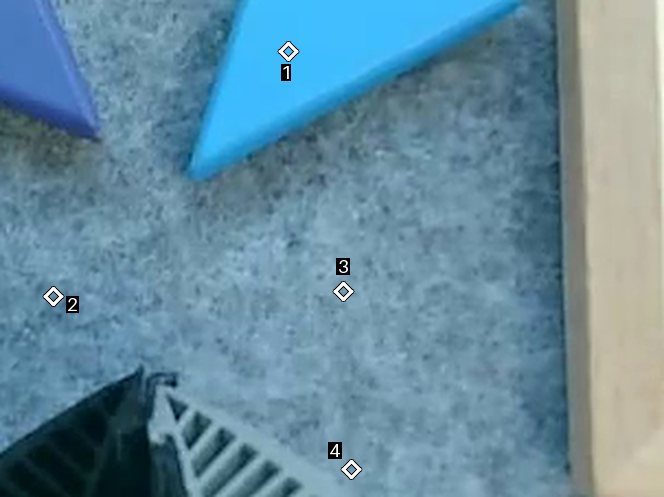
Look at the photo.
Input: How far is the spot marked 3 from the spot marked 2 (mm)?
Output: 39 millimetres
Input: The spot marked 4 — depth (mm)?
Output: 132 millimetres
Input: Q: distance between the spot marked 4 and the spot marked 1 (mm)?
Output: 55 millimetres
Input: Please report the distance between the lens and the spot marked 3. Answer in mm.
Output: 134 millimetres
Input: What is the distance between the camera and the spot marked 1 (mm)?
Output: 127 millimetres
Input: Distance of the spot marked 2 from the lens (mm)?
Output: 131 millimetres
